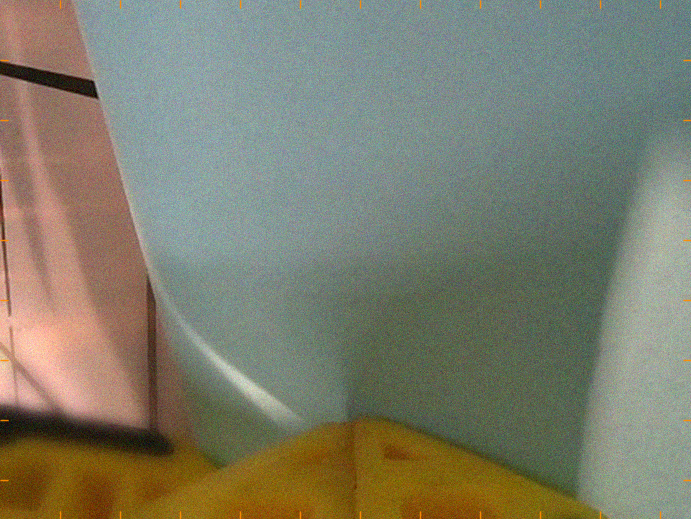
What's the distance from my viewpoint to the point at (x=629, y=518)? ~69mm.
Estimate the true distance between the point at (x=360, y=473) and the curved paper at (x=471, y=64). ~47mm.
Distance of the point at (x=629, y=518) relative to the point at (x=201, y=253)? ~81mm.
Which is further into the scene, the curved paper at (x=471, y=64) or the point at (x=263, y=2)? The point at (x=263, y=2).
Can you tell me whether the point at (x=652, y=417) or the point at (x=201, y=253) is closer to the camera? The point at (x=652, y=417).
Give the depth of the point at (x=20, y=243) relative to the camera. ~200mm.
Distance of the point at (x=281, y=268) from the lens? ~103mm.
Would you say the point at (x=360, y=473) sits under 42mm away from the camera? Nope.
